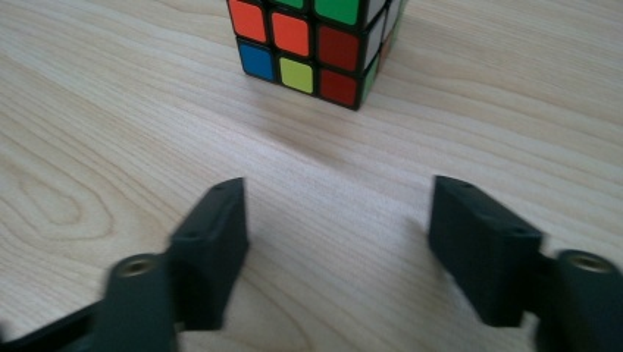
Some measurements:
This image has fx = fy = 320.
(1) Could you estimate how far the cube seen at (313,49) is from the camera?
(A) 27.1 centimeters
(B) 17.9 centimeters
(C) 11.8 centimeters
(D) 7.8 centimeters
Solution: (C)
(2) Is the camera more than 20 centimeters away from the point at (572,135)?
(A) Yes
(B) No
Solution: (B)
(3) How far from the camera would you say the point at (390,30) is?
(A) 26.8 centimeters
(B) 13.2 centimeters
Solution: (B)
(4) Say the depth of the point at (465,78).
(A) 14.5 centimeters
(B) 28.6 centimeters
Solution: (A)
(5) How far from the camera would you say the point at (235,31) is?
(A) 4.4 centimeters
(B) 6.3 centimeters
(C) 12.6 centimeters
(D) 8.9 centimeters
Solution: (C)
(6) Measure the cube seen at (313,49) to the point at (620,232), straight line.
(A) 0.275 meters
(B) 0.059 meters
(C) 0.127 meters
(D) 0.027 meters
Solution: (C)
